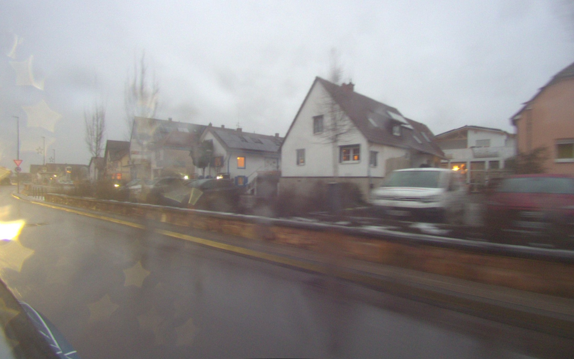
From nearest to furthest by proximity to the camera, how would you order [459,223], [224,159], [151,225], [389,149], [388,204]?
[459,223] → [388,204] → [151,225] → [389,149] → [224,159]

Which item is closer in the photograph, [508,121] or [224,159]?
[508,121]

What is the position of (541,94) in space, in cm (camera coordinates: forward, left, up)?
(1611, -1401, 443)

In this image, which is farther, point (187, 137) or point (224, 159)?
point (187, 137)

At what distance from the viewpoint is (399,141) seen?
79.7ft

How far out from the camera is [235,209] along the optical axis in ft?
27.8

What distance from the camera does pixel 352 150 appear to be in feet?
70.4

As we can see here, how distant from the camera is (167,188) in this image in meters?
10.8

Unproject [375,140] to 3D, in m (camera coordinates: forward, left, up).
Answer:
(20.78, -6.51, 2.57)

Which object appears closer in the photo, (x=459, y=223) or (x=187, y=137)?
(x=459, y=223)

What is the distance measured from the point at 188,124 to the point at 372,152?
48114 mm

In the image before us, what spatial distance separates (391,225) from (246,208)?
372cm

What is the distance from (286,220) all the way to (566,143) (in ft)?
58.4

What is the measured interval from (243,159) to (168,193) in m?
25.4

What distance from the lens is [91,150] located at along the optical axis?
673 inches

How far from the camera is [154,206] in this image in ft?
33.1

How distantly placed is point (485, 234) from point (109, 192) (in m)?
15.2

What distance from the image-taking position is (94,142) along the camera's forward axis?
1692 cm

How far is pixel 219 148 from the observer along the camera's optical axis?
115ft

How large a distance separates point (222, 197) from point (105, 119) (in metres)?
12.3

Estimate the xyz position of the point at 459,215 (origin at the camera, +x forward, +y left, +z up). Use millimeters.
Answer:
(4777, -2841, -579)

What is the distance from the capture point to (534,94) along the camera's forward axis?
1610 cm

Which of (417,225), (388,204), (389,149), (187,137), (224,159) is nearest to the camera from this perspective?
(417,225)
